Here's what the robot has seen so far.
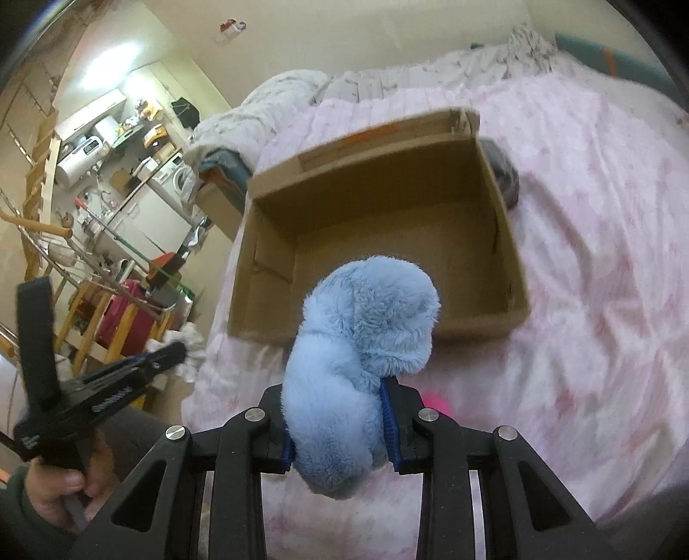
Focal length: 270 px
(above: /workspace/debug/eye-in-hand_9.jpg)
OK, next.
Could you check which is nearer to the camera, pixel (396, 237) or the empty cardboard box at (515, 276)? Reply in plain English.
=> I'd say the empty cardboard box at (515, 276).
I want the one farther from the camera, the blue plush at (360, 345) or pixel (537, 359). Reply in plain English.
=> I'd go with pixel (537, 359).
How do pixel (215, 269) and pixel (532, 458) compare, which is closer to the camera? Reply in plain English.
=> That's pixel (532, 458).
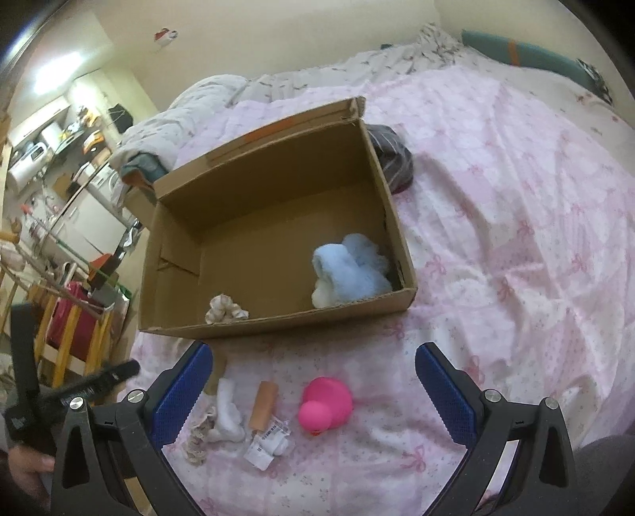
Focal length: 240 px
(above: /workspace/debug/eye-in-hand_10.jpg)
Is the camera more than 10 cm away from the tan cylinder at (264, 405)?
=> Yes.
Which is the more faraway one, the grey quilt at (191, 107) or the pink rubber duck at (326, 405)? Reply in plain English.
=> I think the grey quilt.
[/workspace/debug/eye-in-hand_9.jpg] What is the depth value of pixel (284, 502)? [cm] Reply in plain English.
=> I'd estimate 20.3 cm.
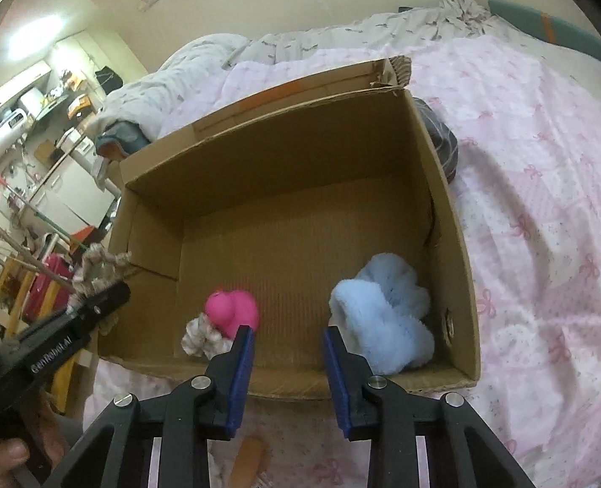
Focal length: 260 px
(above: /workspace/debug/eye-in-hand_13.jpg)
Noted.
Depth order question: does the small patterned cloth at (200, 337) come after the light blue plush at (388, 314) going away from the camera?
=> Yes.
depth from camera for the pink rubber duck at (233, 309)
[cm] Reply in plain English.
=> 21.8 cm, roughly.
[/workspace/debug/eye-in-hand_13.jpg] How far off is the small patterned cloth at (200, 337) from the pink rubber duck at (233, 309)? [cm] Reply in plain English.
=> Close to 4.2 cm.
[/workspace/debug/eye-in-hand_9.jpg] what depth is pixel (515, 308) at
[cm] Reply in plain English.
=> Maybe 18.4 cm.
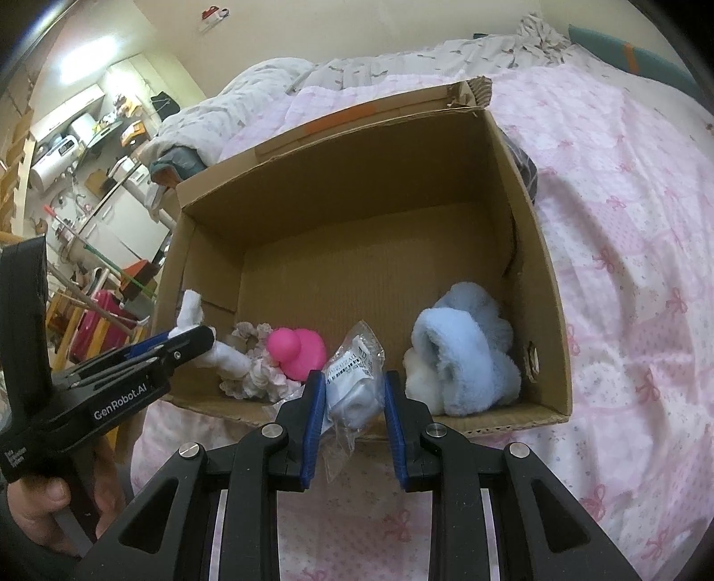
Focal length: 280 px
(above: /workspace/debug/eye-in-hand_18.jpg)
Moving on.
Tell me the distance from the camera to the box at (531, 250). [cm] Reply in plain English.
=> It's 11.5 cm away.
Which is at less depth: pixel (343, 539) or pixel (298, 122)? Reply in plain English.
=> Should be pixel (343, 539).
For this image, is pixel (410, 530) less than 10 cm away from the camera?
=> No.
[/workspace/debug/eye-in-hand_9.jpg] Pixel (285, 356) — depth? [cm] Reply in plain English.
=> It's 32.9 cm away.
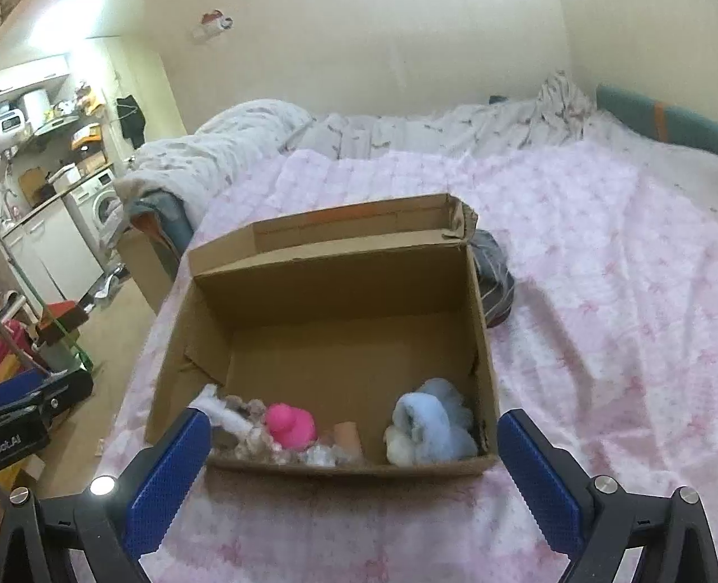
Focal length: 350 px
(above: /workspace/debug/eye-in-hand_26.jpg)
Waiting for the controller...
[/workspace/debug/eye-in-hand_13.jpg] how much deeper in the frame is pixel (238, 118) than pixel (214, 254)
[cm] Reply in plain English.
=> Looks like 6.6 cm.
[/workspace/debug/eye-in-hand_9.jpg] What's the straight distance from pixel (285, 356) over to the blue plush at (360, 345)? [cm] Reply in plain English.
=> Roughly 24.9 cm in a straight line.
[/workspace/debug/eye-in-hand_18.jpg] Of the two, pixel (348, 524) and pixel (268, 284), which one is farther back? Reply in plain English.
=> Farther: pixel (268, 284)
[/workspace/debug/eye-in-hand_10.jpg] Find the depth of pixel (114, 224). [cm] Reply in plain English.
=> 203.6 cm from the camera.
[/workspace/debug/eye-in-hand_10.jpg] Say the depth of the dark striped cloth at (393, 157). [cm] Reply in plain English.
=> The camera is 28.5 cm from the dark striped cloth at (393, 157).
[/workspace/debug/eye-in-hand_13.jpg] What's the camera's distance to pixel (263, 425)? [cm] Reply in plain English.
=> Maybe 17.0 cm.
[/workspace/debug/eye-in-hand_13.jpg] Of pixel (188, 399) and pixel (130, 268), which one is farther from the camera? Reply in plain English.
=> Looks like pixel (130, 268).
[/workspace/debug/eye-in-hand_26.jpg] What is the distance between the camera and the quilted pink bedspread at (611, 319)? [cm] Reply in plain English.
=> About 31.5 cm.
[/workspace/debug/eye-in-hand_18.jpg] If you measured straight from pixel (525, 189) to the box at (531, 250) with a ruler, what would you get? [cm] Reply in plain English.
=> ~3.1 cm
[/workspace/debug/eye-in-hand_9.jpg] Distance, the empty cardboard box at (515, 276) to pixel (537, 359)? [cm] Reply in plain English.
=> Roughly 8.1 cm.
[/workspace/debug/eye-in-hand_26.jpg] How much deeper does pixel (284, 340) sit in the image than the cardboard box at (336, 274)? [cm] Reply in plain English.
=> Roughly 6.3 cm farther from the camera.
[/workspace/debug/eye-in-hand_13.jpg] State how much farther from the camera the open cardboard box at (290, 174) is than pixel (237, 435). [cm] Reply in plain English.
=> About 7.6 cm.
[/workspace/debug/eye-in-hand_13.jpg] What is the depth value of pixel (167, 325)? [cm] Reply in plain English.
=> Maybe 25.8 cm.
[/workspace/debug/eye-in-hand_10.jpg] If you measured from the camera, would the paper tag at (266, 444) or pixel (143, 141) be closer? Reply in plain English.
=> The paper tag at (266, 444) is closest.
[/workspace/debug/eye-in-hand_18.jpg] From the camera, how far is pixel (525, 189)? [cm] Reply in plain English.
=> Roughly 10.7 cm.
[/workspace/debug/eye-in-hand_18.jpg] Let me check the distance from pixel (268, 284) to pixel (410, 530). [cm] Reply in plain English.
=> I get 26.2 cm.
